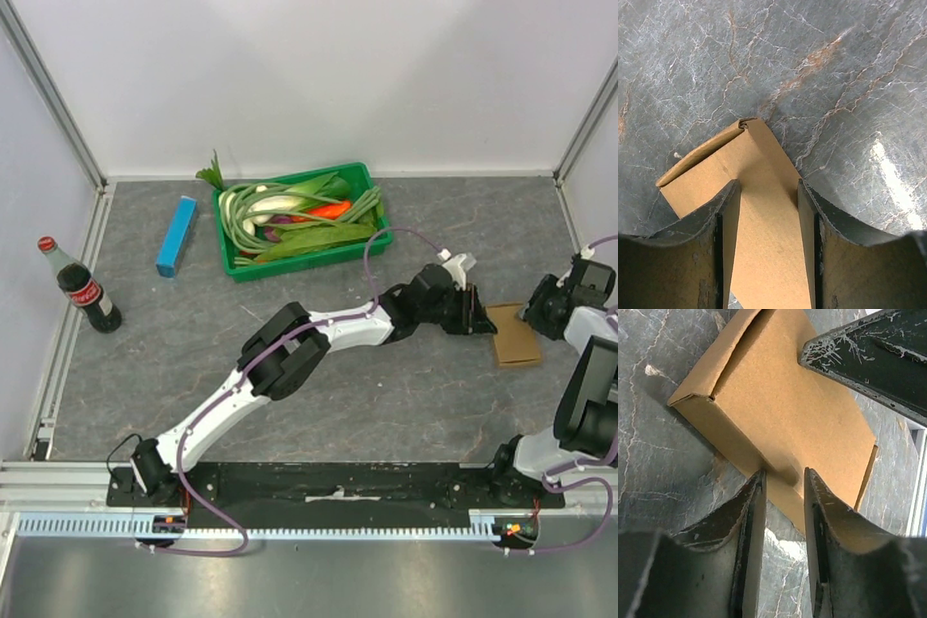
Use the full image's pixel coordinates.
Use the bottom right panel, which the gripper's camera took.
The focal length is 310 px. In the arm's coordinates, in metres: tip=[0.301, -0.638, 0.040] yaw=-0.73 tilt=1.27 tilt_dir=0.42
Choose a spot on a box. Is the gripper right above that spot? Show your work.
Box: at (775, 397)
Spot straight below the gripper: (783, 478)
Error right in the picture ~ -0.015 m
Error up in the picture ~ 0.035 m
Picture right, in the arm's axes = (cos(yaw), sin(yaw)) = (cos(-0.73), sin(-0.73)) = (0.745, -0.667)
Picture up, in the arm's axes = (-sin(yaw), cos(yaw)) = (0.667, 0.745)
Move = error right * picture right + error up * picture up = -0.015 * (0.745, -0.667) + 0.035 * (0.667, 0.745) = (0.012, 0.036) m
Goal = tip + move = (0.301, -0.638) + (0.012, 0.036) = (0.313, -0.602) m
Length of the move = sqrt(0.012**2 + 0.036**2) = 0.038 m
Lined up (within 0.02 m)? 0.038 >= 0.02, so no
